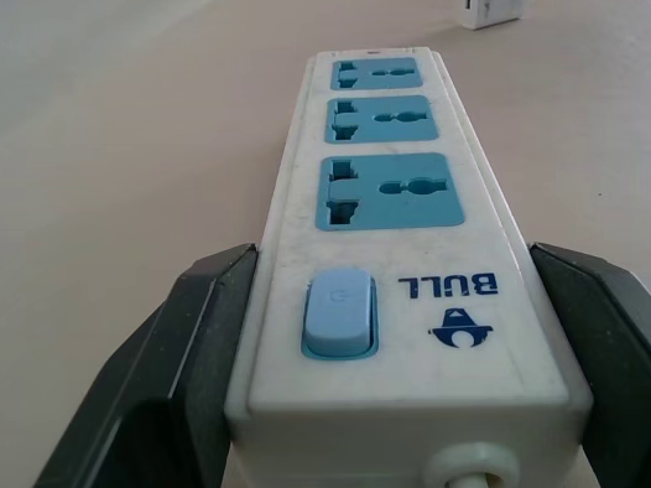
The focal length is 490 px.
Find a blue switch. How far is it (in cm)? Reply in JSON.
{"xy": [340, 299], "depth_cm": 8.1}
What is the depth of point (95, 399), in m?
0.061
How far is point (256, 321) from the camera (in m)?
0.085
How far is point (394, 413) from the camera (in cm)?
7.1
